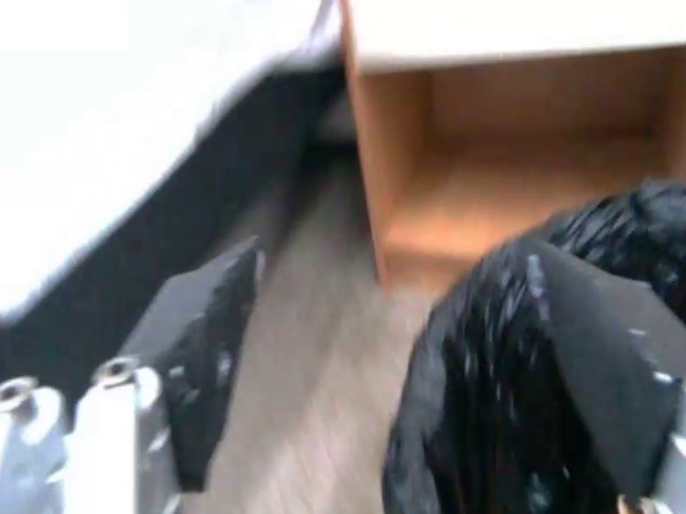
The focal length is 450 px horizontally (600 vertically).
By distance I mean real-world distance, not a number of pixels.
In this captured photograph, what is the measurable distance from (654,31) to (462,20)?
17.5cm

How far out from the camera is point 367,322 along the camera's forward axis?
671 mm

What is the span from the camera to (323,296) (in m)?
0.732

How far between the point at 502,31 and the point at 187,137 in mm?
313

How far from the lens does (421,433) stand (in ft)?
0.719

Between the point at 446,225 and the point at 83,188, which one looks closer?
the point at 83,188

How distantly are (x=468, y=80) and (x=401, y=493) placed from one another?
0.667 m

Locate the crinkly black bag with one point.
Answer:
(509, 409)

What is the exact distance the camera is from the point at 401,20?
0.479 meters

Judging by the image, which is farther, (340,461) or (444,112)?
(444,112)

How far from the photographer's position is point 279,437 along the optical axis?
0.579 metres

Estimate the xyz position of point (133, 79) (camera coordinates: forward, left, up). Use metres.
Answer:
(0.305, 0.140, 0.090)

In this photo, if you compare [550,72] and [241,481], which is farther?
[550,72]

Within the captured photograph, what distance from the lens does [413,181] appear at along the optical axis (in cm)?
75.1

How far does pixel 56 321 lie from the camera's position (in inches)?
12.06

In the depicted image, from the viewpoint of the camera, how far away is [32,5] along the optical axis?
250mm

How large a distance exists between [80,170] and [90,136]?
1.7 cm

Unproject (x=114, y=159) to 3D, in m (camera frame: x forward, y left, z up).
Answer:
(0.297, 0.149, 0.048)
